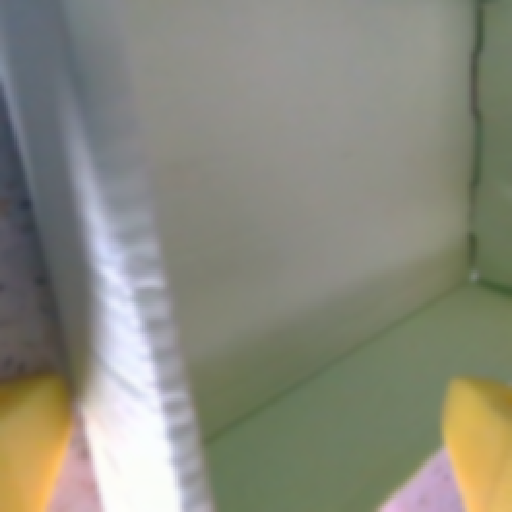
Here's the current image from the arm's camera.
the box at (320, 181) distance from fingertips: 5.9 cm
